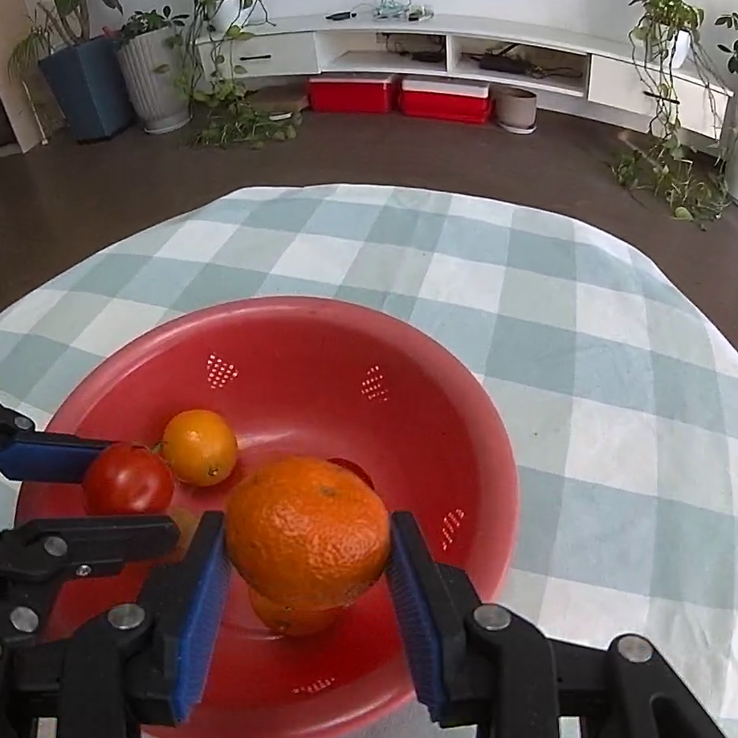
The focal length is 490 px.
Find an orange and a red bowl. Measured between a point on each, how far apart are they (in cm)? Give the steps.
Orange: pixel (306, 532), depth ≈ 10.1 cm
Red bowl: pixel (302, 377), depth ≈ 24.4 cm
Offset across the image ≈ 4.0 cm
Depth offset = 24.4 − 10.1 = 14.3 cm
Distance = √(offset across the image² + depth offset²) = √(4.0² + 14.3²) = 14.8 cm
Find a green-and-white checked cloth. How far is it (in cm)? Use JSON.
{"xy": [681, 518], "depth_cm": 18.9}
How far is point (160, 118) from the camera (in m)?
1.909
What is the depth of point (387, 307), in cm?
30.8
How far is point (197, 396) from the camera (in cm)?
24.7
